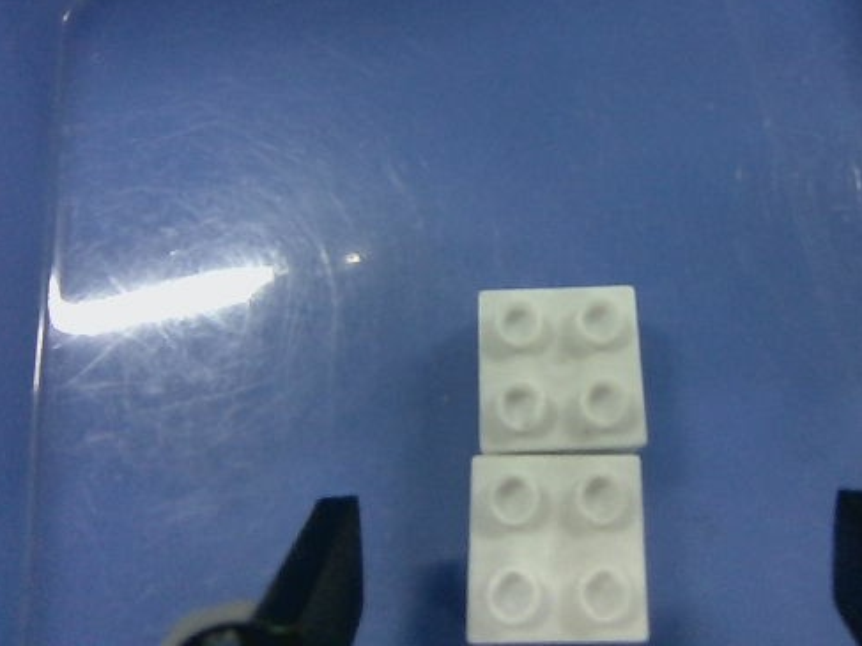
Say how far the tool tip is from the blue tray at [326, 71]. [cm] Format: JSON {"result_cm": 12.6}
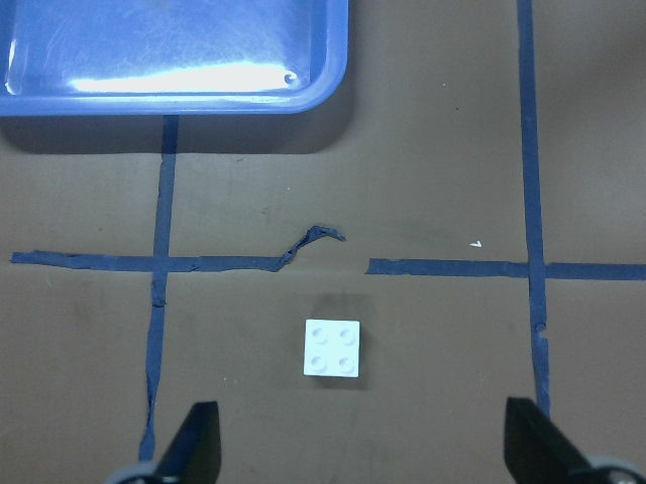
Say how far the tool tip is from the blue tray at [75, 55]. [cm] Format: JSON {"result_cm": 31.5}
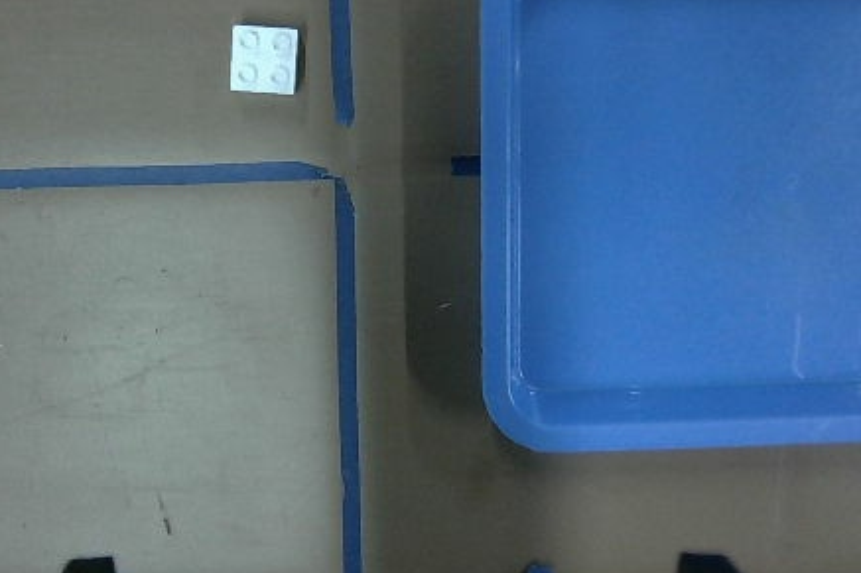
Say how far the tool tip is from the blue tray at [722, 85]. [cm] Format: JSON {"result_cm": 38.8}
